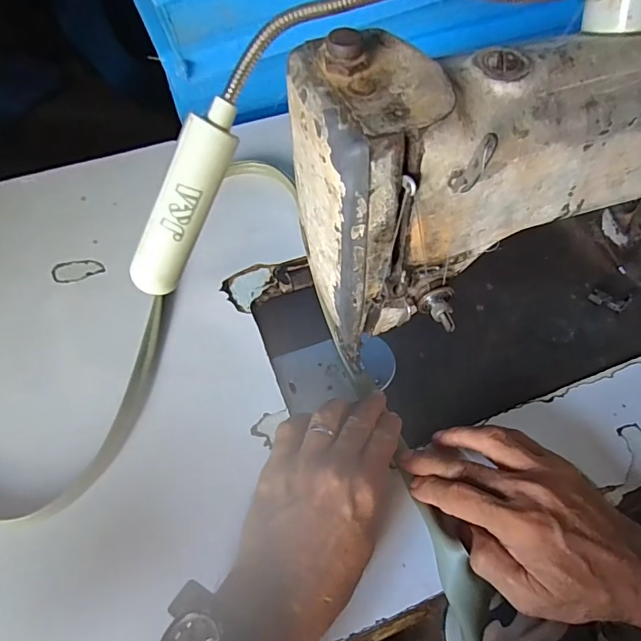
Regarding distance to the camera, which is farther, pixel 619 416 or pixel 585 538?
pixel 619 416

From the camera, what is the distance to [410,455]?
32.8cm

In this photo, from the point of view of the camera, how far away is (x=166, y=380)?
39.1 centimetres

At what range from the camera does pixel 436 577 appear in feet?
0.957

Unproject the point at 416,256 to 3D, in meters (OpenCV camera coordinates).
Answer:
(0.051, -0.032, 0.243)

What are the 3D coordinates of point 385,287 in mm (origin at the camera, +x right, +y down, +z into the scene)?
(36, -17, 251)

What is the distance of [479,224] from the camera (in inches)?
9.33

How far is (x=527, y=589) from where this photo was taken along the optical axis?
10.03 inches

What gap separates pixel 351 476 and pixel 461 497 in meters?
0.072

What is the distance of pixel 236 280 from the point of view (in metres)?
0.447

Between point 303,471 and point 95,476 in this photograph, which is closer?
point 303,471

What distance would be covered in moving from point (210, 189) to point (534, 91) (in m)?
0.149

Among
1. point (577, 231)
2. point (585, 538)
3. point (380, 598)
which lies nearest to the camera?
point (585, 538)

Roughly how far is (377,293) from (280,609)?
17.3 cm

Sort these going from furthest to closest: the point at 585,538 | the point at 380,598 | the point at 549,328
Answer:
the point at 549,328, the point at 380,598, the point at 585,538

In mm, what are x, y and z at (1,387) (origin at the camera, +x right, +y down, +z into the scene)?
(-257, 57, 408)

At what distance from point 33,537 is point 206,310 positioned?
0.207m

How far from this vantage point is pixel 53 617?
300mm

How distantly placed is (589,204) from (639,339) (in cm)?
20.7

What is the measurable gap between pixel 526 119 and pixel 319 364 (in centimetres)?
24.7

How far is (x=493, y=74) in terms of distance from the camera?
0.668 ft

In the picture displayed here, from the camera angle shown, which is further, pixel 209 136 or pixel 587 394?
pixel 587 394

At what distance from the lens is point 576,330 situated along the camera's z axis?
39.8cm
